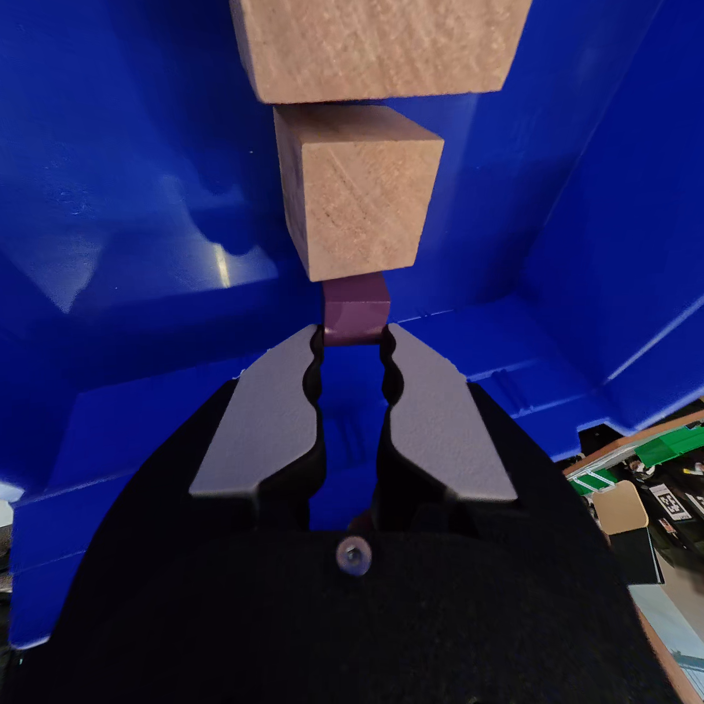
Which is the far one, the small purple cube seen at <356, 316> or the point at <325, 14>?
The small purple cube seen at <356, 316>.
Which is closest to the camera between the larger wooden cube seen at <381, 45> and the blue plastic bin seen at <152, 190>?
The larger wooden cube.
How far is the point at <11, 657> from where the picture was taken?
Approx. 142.3 cm.
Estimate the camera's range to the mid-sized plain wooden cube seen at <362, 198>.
Approx. 8.2 cm.
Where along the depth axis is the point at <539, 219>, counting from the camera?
Approx. 16.0 cm.
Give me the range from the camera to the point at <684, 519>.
Approx. 237.6 cm.
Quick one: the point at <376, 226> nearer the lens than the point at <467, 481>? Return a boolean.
False
